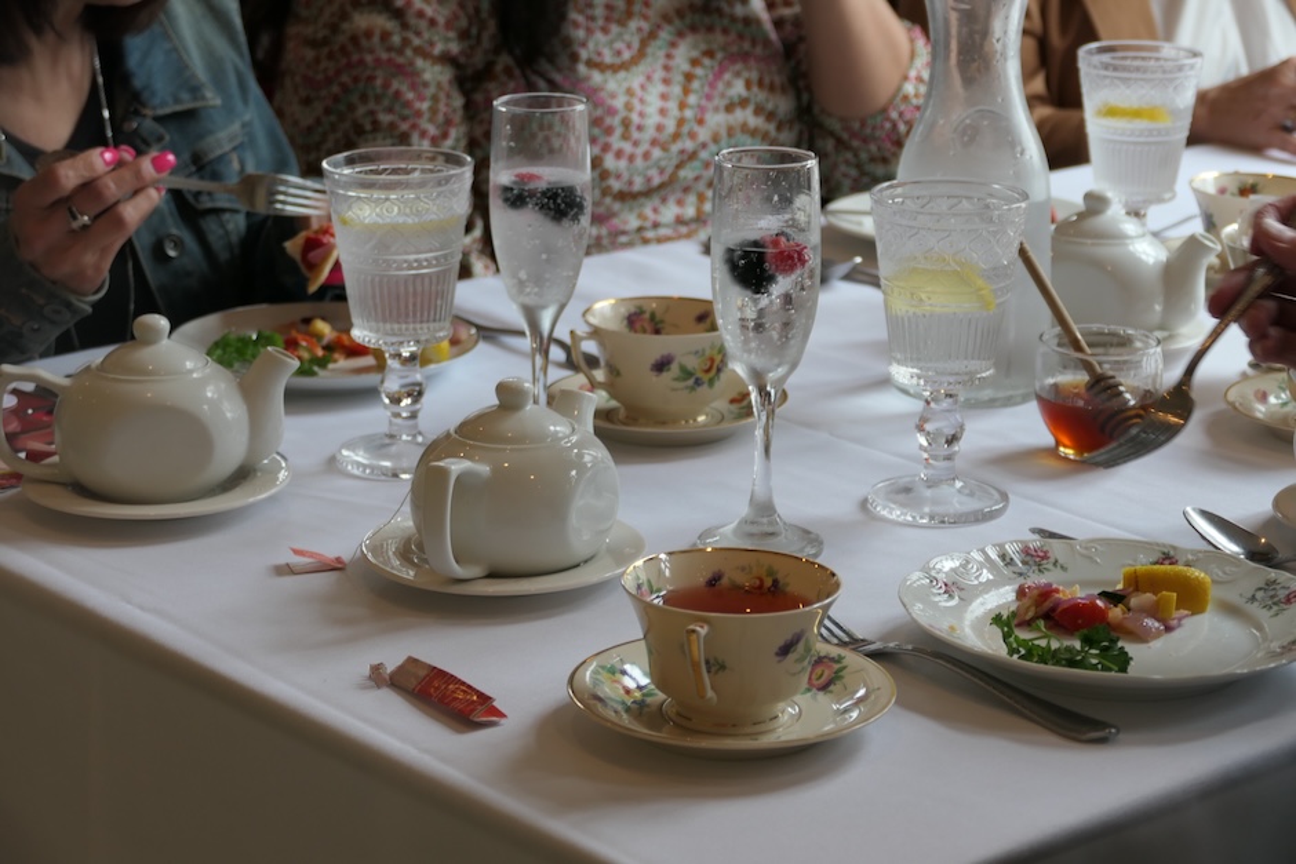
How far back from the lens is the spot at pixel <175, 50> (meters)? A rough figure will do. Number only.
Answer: 2.0
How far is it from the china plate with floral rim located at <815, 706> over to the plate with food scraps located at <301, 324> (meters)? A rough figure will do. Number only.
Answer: 0.7
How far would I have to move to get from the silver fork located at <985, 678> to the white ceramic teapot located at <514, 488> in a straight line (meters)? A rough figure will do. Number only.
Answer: 0.3
